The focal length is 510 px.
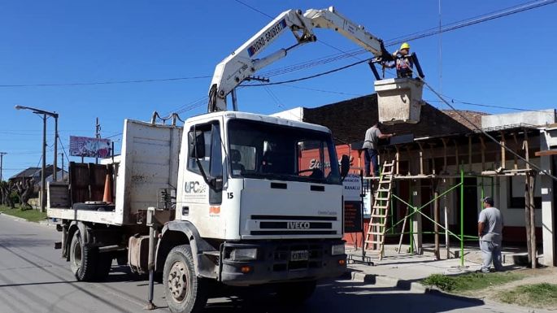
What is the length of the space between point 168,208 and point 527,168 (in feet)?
27.1

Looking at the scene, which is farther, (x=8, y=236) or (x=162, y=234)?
(x=8, y=236)

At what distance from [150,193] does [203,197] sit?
9.13 feet

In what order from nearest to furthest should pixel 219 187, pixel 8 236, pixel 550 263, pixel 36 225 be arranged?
1. pixel 219 187
2. pixel 550 263
3. pixel 8 236
4. pixel 36 225

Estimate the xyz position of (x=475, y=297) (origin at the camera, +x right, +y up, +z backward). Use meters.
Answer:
(3.46, -2.49, -8.99)

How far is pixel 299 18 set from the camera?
1138cm

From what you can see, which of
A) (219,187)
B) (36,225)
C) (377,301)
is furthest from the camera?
(36,225)

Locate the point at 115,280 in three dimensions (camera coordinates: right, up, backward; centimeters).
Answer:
(-345, -262, -1079)

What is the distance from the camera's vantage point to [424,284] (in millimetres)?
9953

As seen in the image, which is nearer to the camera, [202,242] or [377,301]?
[202,242]

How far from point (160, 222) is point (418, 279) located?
5536 millimetres

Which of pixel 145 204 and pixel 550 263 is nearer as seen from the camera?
pixel 145 204

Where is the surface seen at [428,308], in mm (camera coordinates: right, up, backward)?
(2470, -2497, -8398)

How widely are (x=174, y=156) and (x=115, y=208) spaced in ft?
4.91

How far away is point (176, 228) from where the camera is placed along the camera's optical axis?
24.1 ft

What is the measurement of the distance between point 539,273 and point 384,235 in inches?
141

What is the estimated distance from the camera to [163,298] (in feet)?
28.7

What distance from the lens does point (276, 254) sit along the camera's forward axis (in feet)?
22.1

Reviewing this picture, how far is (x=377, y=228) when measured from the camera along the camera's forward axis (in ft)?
44.5

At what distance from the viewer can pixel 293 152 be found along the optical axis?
24.2 feet

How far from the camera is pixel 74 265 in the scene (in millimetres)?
10953

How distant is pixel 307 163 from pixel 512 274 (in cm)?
609

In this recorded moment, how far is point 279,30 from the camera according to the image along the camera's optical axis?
36.2ft
